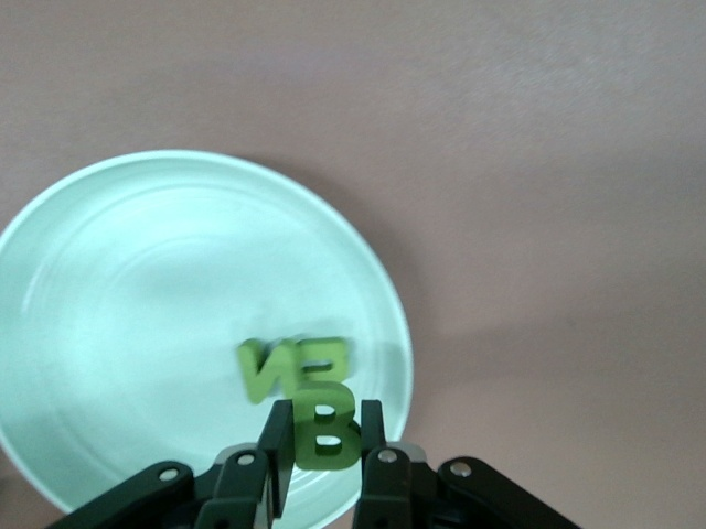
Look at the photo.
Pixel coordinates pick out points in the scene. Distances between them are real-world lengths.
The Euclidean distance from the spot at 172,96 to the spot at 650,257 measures 24.3 cm.
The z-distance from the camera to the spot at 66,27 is 19.1 cm.
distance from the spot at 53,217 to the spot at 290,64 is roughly 12.6 cm
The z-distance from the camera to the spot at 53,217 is 18.7 cm.
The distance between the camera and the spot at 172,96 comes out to 19.7 cm.
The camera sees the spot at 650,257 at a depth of 21.0 cm.
